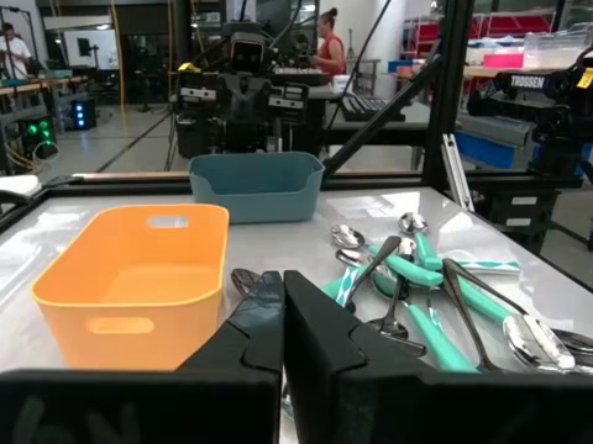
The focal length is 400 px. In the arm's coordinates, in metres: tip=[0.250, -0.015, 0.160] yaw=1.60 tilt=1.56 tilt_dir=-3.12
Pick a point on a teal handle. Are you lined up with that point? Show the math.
Teal handle: pixel (430, 260)
Where the gripper would land if lowered straight down: below the image
Error right in the image ≈ 0.182 m
Error up in the image ≈ 0.273 m
Image right, in the arm's axes = (cos(yaw), sin(yaw)) = (cos(1.60), sin(1.60)) = (-0.029, 1.000)
Image up, in the arm's axes = (-sin(yaw), cos(yaw)) = (-1.000, -0.029)
Move = error right × image right + error up × image up = 0.182 × (-0.029, 1.000) + 0.273 × (-1.000, -0.029) = (-0.278, 0.174) m
Target = tip + move = (0.250, -0.015) + (-0.278, 0.174) = (-0.028, 0.159) m
Length of the move = √((-0.278)² + 0.174²) = 0.328 m
Lined up (within 0.02 m)? 0.328 ≥ 0.02, so no
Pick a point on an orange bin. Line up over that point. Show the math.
Orange bin: pixel (126, 291)
Where the gripper would land if lowered straight down: below the image
Error right in the image ≈ -0.131 m
Error up in the image ≈ 0.270 m
Image right, in the arm's axes = (cos(yaw), sin(yaw)) = (cos(1.60), sin(1.60)) = (-0.029, 1.000)
Image up, in the arm's axes = (-sin(yaw), cos(yaw)) = (-1.000, -0.029)
Move = error right × image right + error up × image up = -0.131 × (-0.029, 1.000) + 0.270 × (-1.000, -0.029) = (-0.266, -0.139) m
Target = tip + move = (0.250, -0.015) + (-0.266, -0.139) = (-0.016, -0.154) m
Length of the move = √((-0.266)² + (-0.139)²) = 0.300 m
Lined up to begin with (within 0.02 m)? 0.300 ≥ 0.02, so no
